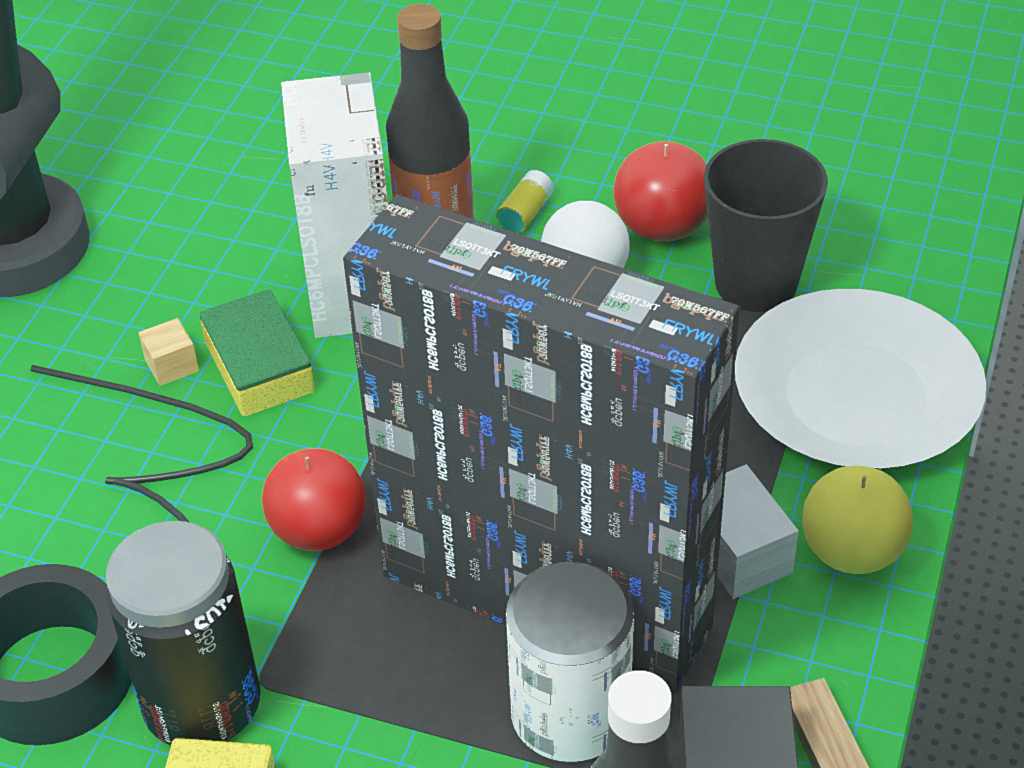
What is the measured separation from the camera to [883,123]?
5.082 feet

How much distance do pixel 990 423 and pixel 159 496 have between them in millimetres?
1490

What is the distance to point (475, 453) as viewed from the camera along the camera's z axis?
1.091 metres

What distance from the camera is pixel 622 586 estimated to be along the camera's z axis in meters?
1.090

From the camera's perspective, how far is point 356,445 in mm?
1318

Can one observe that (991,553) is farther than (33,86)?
Yes

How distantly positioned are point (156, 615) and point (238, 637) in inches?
2.73

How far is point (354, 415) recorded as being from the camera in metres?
1.338

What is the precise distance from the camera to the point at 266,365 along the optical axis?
1.329 meters

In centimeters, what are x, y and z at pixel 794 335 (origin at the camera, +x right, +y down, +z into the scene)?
(20.7, -3.6, 136.3)

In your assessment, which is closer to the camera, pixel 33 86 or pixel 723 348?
pixel 723 348

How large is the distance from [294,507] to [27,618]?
0.186 m

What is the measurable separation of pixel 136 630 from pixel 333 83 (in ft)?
1.491

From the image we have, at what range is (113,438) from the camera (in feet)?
4.361

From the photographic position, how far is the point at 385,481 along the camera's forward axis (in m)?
1.156

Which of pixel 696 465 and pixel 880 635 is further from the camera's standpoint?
pixel 880 635

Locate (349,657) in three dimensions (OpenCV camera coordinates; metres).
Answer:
(-0.104, 0.175, 1.191)

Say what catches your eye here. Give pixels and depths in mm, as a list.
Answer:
- plate [860,378]: 1342 mm
